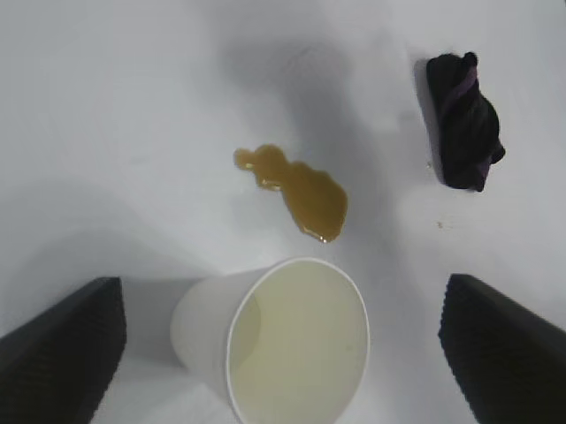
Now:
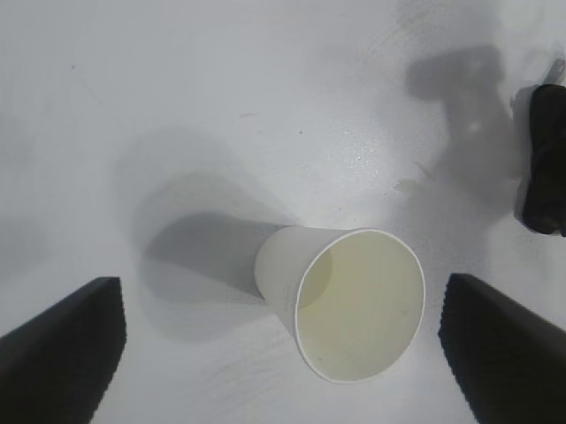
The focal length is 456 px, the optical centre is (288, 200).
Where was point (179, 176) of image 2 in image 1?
[61, 239]
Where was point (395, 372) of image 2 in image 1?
out of view
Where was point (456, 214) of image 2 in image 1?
[373, 237]
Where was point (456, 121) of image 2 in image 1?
[354, 145]
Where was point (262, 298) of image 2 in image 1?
[185, 368]
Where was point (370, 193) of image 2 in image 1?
[286, 228]
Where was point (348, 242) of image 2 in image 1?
[274, 282]
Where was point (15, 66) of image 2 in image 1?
out of view
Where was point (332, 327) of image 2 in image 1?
[273, 382]
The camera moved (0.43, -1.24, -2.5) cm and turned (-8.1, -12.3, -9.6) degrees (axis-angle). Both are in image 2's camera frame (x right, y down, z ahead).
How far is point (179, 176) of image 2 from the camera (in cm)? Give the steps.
In image 1: (61, 239)
Lens distortion: small
Without the rotation = (61, 239) rotated by (8.1, 12.3, 9.6) degrees = (174, 146)
Parallax in y = 146 − 176 = -30 px
Pixels from centre = 146 − 200 = -54 px
Depth = (focal length × move down − pixels from centre × move ahead) ÷ parallax = (456 × (-1.24) − (-54) × (-2.5)) ÷ (-30) = (-565.44 − 135) ÷ (-30) = -700.44 ÷ (-30) = 23.3 cm
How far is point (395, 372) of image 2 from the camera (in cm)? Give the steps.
In image 1: out of view, so can't triangulate
Depth ≈ 31.0 cm
